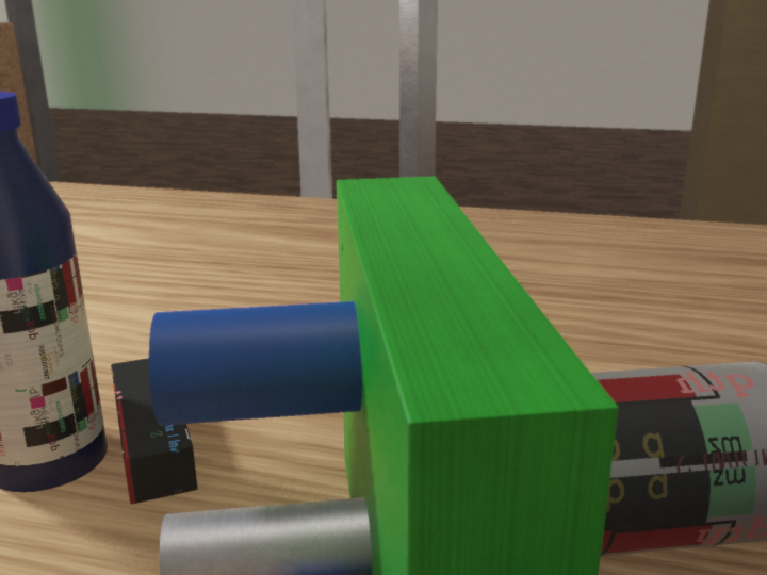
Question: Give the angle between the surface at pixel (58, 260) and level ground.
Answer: approx. 89°

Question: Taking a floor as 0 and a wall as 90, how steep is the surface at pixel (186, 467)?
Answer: approx. 90°

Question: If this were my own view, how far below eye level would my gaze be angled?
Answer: approx. 22°

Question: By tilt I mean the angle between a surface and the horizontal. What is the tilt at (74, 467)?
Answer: approx. 90°

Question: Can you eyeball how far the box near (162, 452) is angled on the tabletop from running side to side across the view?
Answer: approx. 69°

